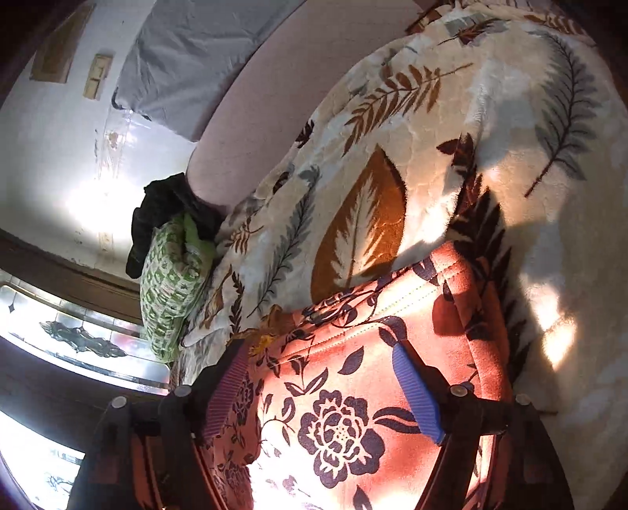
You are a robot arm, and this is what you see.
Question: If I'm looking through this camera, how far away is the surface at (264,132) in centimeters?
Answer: 38.7 cm

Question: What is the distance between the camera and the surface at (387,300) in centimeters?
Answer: 15.1 cm

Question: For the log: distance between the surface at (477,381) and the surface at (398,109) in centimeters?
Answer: 27.3 cm

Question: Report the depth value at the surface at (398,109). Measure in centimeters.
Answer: 21.7 cm

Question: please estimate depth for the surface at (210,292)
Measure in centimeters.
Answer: 57.9 cm

